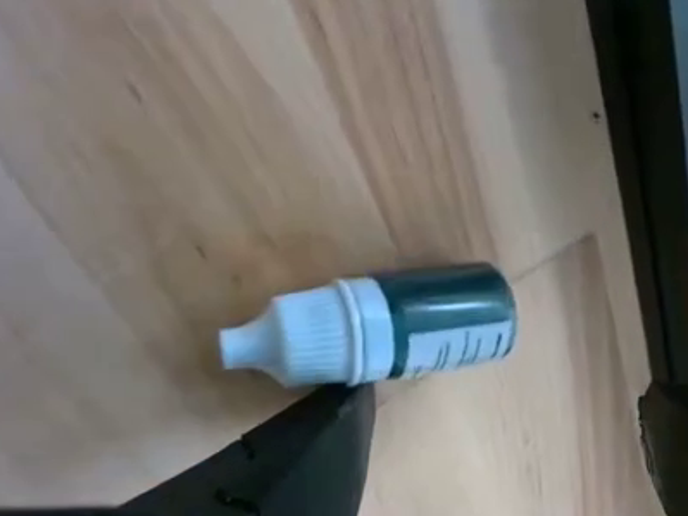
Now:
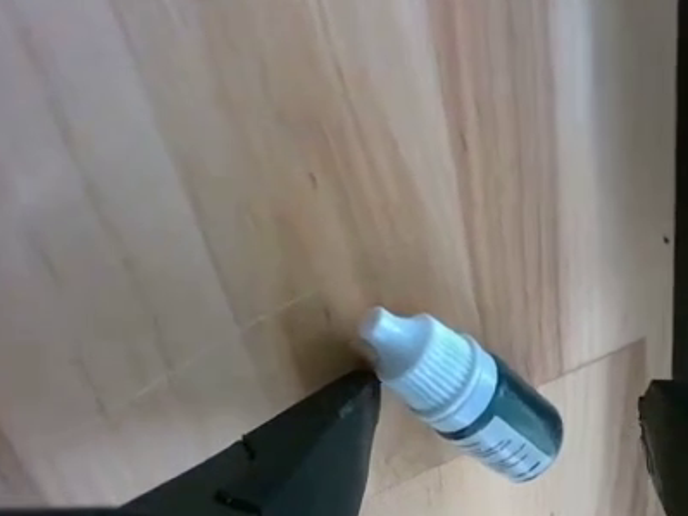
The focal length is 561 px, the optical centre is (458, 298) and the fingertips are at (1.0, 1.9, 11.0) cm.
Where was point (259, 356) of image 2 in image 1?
[130, 312]
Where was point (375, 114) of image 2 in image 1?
[193, 3]
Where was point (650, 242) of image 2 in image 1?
[577, 124]
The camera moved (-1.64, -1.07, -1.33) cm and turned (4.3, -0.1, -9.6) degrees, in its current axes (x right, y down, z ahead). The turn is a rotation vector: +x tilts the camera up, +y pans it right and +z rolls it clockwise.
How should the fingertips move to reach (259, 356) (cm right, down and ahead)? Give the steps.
Same point in image 1: (130, 312)
Lens distortion: small
Without the rotation = (130, 312) rotated by (-4.3, 0.1, 9.6) degrees = (130, 299)
Shift in x = 130 − 259 = -129 px
Pixels from centre = 130 − 458 = -328 px
Depth = (focal length × move right − pixels from centre × move ahead) / shift = (561 × (-1.64) − (-328) × (-1.33)) / (-129) = (-920.04 − 436.24) / (-129) = -1356.28 / (-129) = 10.5 cm
Right of the camera = (x − centre x) × depth / focal length = (259 − 458) × 10.5 / 561 = -3.7 cm
Down from the camera = (y − centre y) × depth / focal length = (356 − 298) × 10.5 / 561 = 1.1 cm
From the fingertips = (right, down, depth) − fingertips = (-3.7, 1.1, 10.5) − (1.0, 1.9, 11.0) = (-4.7, -0.8, -0.5) cm
Between the fingers? maybe
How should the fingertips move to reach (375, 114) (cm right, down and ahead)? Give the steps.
Same point in image 1: (193, 3)
Lens distortion: small
Without the rotation = (193, 3) rotated by (-4.3, 0.1, 9.6) degrees = (252, 17)
Shift in x = 252 − 375 = -123 px
Pixels from centre = 252 − 458 = -206 px
Depth = (focal length × move right − pixels from centre × move ahead) / shift = (561 × (-1.64) − (-206) × (-1.33)) / (-123) = (-920.04 − 273.98) / (-123) = -1194.02 / (-123) = 9.7 cm
Right of the camera = (x − centre x) × depth / focal length = (375 − 458) × 9.7 / 561 = -1.4 cm
Down from the camera = (y − centre y) × depth / focal length = (114 − 298) × 9.7 / 561 = -3.2 cm
From the fingertips = (right, down, depth) − fingertips = (-1.4, -3.2, 9.7) − (1.0, 1.9, 11.0) = (-2.4, -5.1, -1.3) cm
Between the fingers? no
